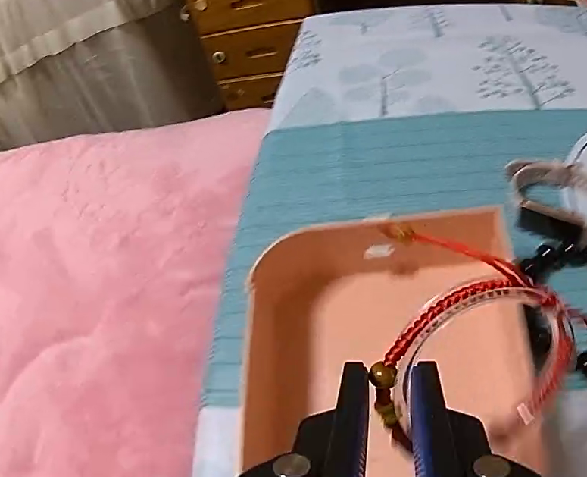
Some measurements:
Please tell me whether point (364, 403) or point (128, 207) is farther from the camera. point (128, 207)
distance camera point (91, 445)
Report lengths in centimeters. 39.4
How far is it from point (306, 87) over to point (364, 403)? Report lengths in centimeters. 36.1
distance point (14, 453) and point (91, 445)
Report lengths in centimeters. 11.9
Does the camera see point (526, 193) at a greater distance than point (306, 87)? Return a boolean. false
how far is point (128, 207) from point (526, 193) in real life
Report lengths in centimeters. 47.0
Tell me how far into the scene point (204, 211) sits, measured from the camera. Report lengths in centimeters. 53.0
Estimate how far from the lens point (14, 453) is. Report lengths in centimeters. 40.7
